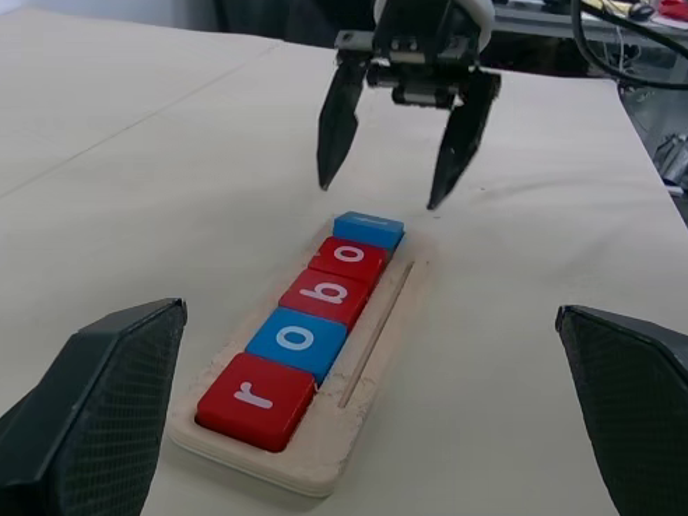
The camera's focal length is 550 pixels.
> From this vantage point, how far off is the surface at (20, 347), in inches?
8.5 inches
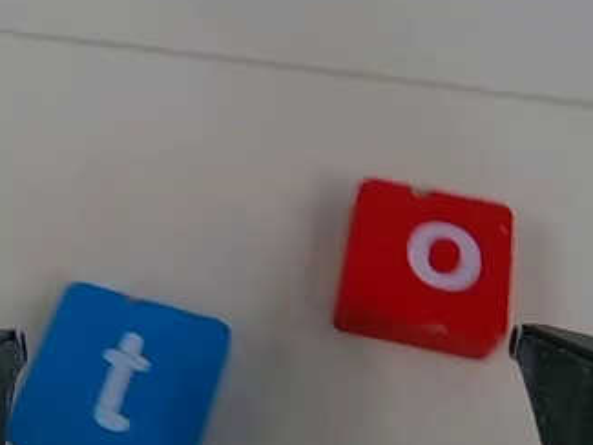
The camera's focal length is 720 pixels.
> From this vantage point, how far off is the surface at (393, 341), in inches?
5.3 inches
